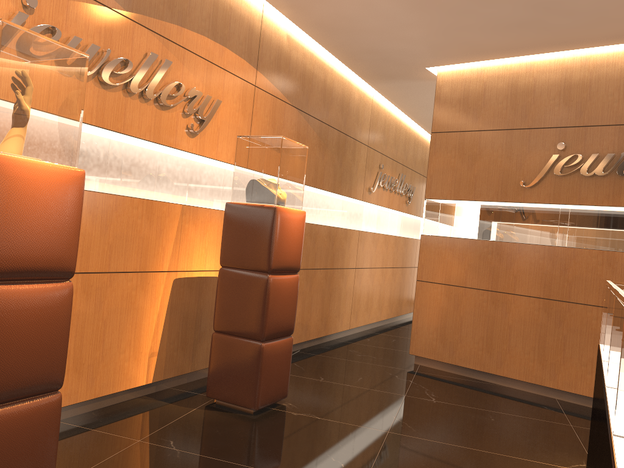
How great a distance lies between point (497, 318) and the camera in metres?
5.48

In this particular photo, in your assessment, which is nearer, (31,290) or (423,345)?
(31,290)

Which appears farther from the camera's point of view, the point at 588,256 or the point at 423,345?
the point at 423,345

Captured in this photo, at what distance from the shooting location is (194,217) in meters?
4.27

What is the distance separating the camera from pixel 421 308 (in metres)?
5.99

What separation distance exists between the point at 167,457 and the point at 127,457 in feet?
0.70

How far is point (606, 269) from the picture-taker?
4.91 meters

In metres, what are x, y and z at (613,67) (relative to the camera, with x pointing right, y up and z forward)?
(2.78, 1.54, 4.98)

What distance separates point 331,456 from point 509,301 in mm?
2928

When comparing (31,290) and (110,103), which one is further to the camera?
(110,103)

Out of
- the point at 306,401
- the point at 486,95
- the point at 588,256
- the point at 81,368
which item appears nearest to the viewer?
the point at 81,368

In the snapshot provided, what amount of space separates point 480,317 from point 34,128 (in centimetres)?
464

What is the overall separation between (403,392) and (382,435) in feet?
3.92

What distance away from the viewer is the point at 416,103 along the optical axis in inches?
300

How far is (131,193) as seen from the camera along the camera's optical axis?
3680 millimetres

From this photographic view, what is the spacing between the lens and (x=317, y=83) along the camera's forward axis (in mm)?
5886

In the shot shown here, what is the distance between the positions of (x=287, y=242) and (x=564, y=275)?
2836mm

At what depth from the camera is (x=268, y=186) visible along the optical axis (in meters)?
3.90

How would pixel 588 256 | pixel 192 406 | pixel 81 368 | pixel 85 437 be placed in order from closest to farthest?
pixel 85 437, pixel 81 368, pixel 192 406, pixel 588 256

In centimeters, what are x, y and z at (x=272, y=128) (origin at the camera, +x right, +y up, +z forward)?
(-38, 101, 516)

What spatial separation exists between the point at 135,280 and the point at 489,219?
3.61m

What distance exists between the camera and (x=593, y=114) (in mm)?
5060

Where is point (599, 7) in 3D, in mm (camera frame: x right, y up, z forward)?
(2248, 1768, 4220)
